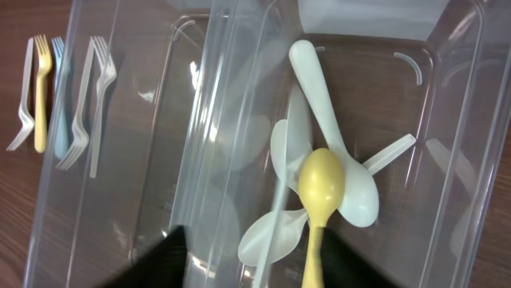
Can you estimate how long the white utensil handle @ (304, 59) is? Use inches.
4 in
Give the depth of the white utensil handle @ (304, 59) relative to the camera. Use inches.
9 in
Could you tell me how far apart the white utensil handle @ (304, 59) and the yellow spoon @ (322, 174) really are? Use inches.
4 in
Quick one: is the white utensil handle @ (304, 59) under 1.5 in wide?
yes
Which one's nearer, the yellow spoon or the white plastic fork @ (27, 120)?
the yellow spoon
